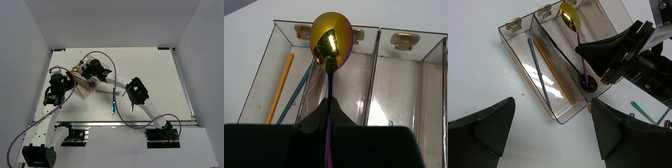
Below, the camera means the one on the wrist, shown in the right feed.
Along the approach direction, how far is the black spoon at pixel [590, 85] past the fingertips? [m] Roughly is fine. About 0.14 metres.
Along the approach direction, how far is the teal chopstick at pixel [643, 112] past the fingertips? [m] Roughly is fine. About 0.12 metres.
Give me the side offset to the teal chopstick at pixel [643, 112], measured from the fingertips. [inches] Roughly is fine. Close to 10 inches right.
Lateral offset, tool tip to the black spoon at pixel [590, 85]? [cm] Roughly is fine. That's 9 centimetres right.
